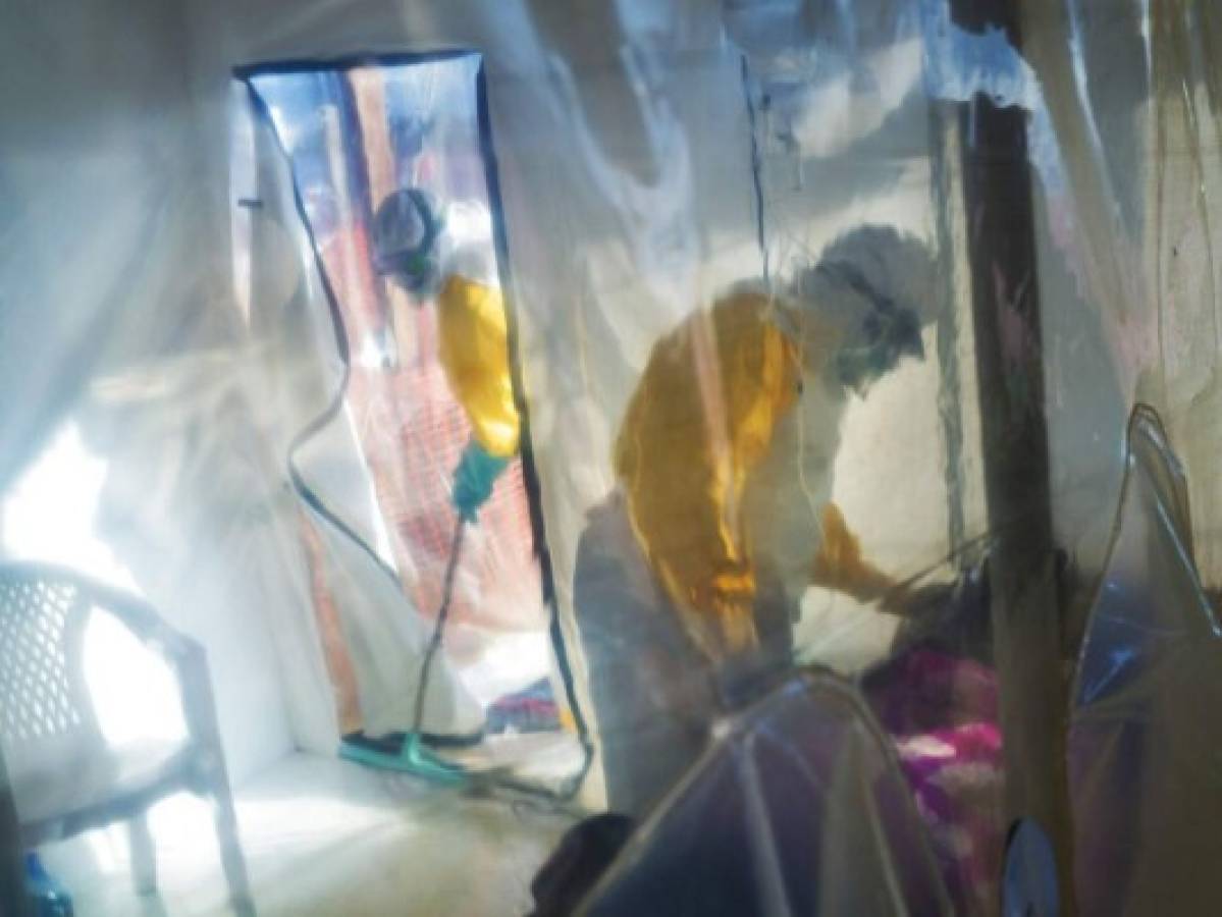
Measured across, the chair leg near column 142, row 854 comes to 0.06 m.
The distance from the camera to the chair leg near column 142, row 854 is 4.63 m.
